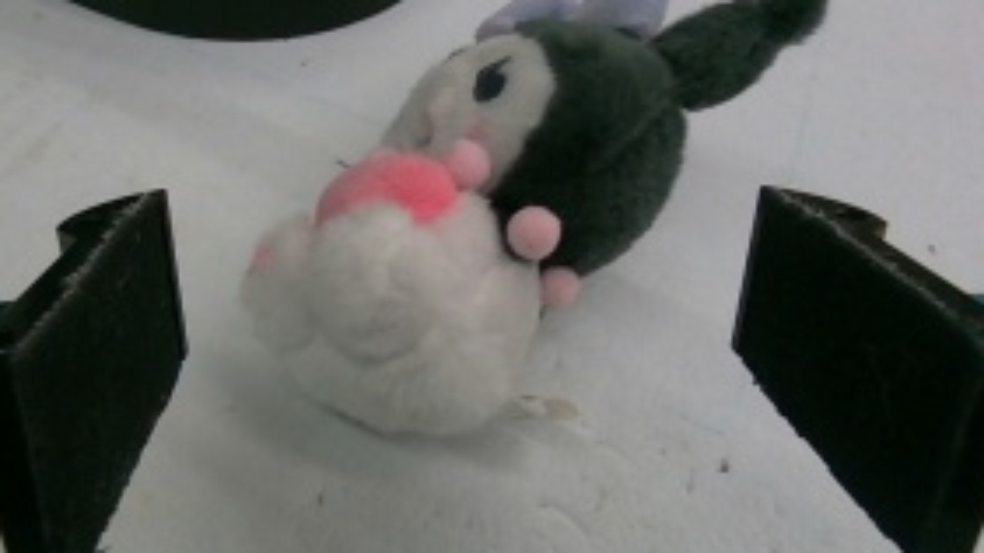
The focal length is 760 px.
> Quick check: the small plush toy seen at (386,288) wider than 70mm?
No
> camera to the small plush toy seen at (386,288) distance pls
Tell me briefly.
Close to 128mm.
